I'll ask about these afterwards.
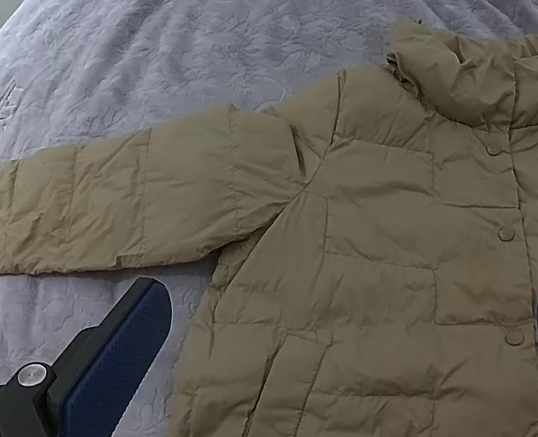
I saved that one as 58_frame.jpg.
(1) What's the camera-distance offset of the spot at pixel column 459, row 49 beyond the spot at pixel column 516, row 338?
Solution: 0.126 metres.
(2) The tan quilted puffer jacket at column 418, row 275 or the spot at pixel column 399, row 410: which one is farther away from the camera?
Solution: The tan quilted puffer jacket at column 418, row 275.
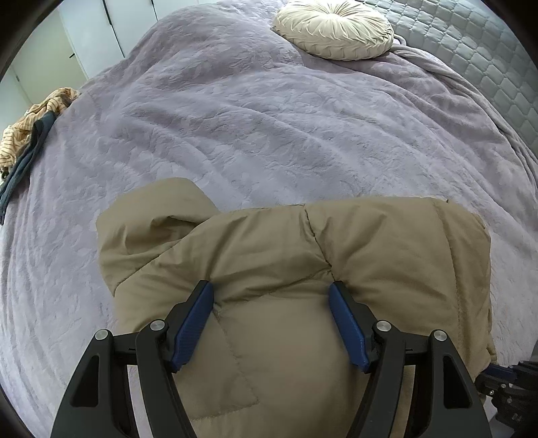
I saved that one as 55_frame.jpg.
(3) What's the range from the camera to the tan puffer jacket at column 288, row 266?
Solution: 0.118 metres.
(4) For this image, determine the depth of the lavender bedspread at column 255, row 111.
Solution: 0.309 metres.
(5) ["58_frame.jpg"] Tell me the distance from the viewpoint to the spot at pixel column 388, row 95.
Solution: 0.431 metres.
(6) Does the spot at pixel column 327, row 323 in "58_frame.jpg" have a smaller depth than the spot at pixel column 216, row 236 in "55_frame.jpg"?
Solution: No.
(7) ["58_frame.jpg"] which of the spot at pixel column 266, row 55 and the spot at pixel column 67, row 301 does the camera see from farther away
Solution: The spot at pixel column 266, row 55.
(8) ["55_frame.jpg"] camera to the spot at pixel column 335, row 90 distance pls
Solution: 0.345 metres.
